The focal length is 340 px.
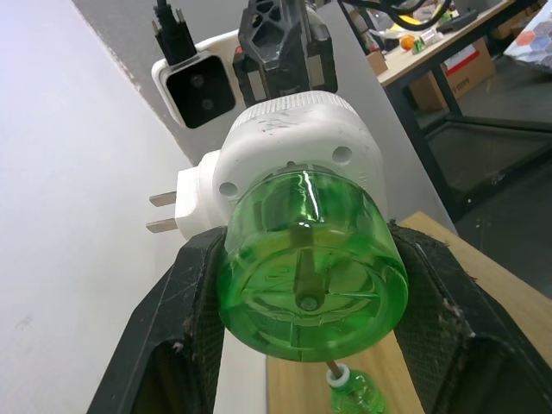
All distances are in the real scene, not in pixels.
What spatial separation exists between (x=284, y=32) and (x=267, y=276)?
10.7 cm

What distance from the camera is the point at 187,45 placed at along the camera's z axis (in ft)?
0.665

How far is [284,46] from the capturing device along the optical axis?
0.435ft

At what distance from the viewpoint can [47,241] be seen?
0.850ft

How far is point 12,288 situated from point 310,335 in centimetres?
22.1

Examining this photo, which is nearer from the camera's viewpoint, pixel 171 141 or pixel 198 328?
pixel 198 328

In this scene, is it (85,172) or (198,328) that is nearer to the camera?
(198,328)

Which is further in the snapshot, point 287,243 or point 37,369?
point 37,369

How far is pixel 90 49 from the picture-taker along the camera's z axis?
0.518 metres

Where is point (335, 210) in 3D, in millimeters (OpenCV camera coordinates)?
(14, 1, 75)

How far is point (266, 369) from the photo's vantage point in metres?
0.422

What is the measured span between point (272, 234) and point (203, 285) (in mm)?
17

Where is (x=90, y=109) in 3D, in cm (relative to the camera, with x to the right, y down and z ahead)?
(-22.6, -11.9, 42.4)

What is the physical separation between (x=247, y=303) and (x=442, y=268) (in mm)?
42

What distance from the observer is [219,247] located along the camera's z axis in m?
0.083

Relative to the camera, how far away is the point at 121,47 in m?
0.572

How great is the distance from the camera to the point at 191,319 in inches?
2.40
